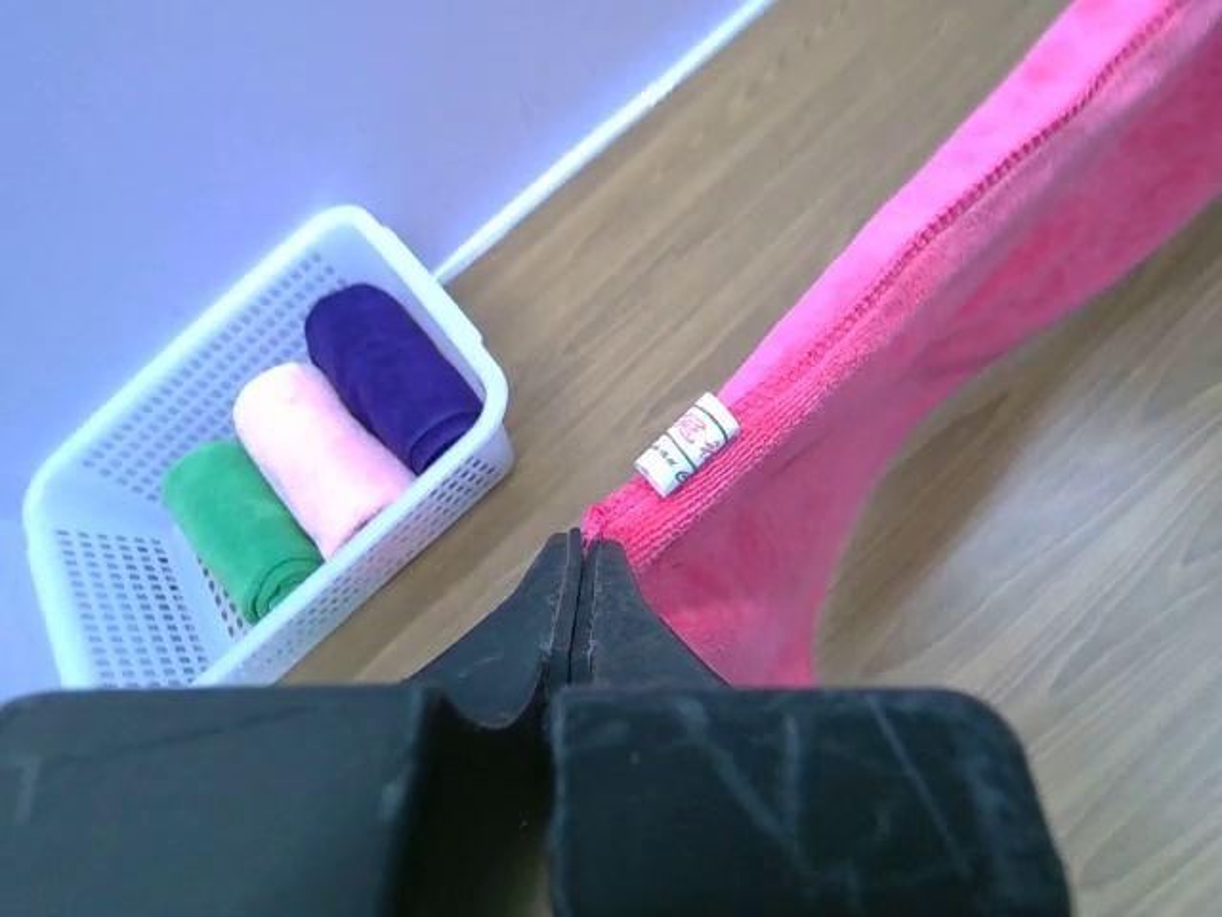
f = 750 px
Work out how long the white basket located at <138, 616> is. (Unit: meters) Around 0.353 m, longest side.
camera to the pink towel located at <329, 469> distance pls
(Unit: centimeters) About 49.8 cm from the camera.
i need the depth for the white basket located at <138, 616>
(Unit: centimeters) The depth is 55.0 cm.
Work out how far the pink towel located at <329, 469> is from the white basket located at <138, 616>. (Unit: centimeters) Looks like 20.4 cm.
